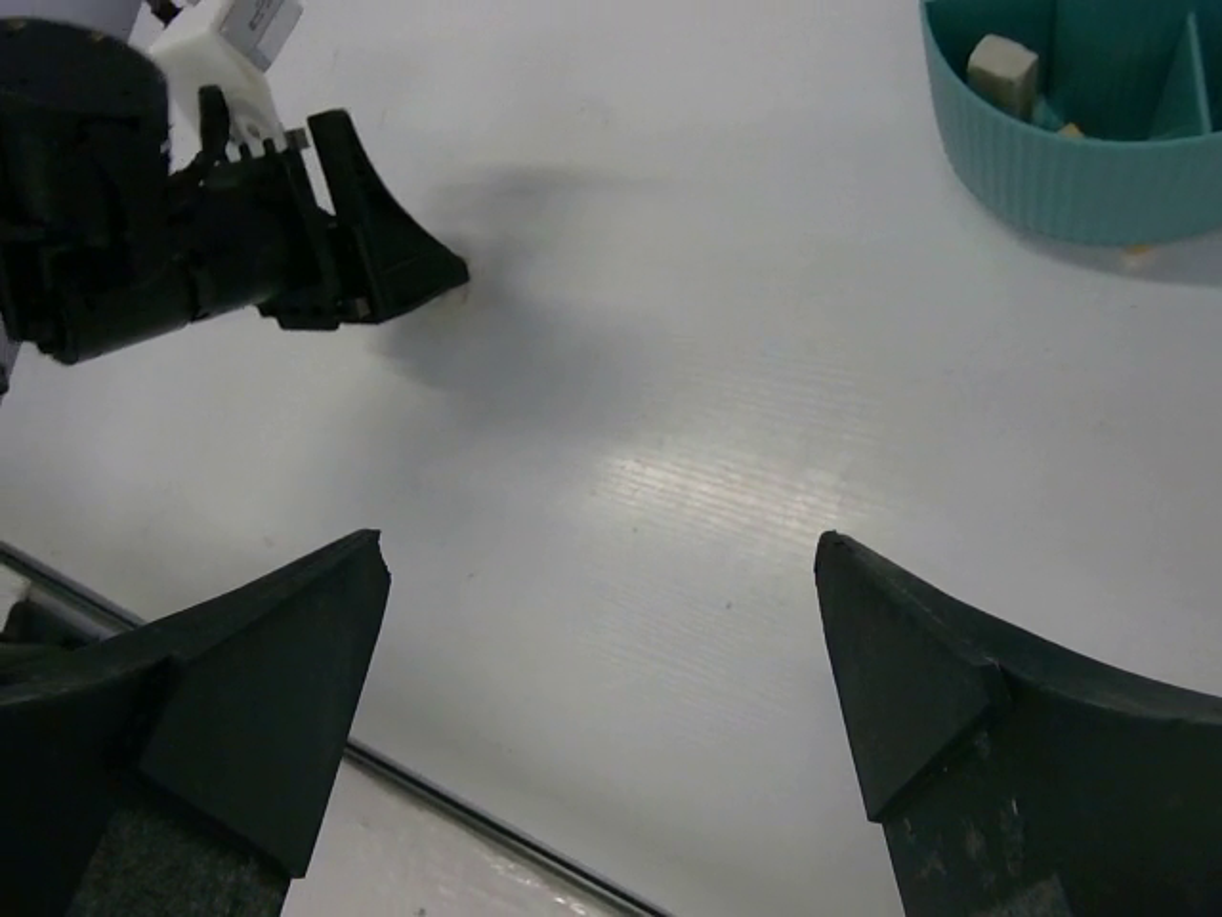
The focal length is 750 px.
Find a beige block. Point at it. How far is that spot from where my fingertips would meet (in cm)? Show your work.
Where the fingertips would meet: at (598, 549), depth ≈ 14.9 cm
Beige block: at (1003, 71), depth ≈ 25.3 cm
Ahead = object depth - fingertip depth = 25.3 - 14.9 = 10.4 cm
Right of the fingertips ≈ 13.4 cm
Down from the fingertips ≈ -14.9 cm
Straight-line distance = √(ahead² + right² + down²) = √(10.4² + 13.4² + (-14.9)²) = 22.6 cm
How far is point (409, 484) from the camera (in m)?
0.44
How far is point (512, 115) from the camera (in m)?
0.46
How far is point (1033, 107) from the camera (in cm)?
29.7
